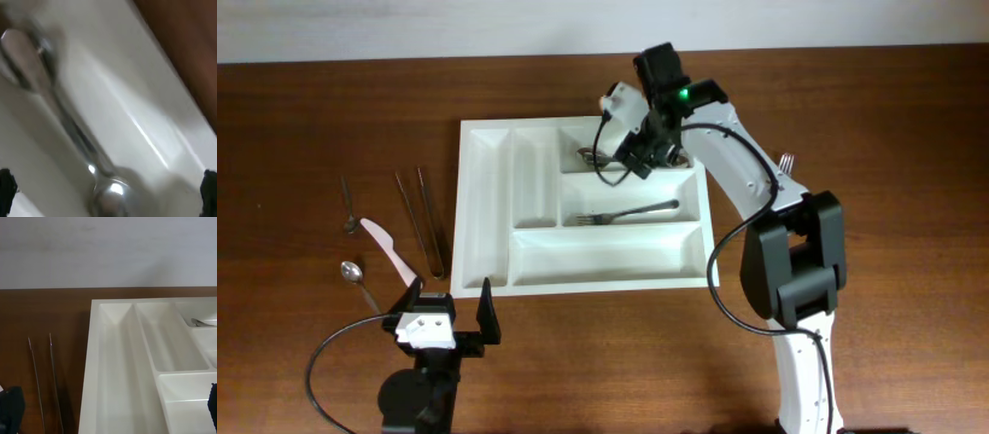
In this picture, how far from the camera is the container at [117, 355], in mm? roughly 356 mm
